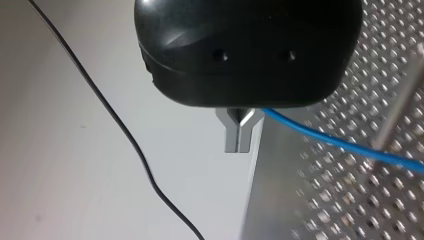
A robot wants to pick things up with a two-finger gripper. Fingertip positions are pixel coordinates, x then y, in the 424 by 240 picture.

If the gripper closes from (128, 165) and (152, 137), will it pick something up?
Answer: Yes

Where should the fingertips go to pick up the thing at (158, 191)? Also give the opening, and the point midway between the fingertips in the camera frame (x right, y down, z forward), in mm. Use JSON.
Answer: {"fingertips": [[132, 159], [151, 146]], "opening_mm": 27, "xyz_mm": [-87, 28, 360]}

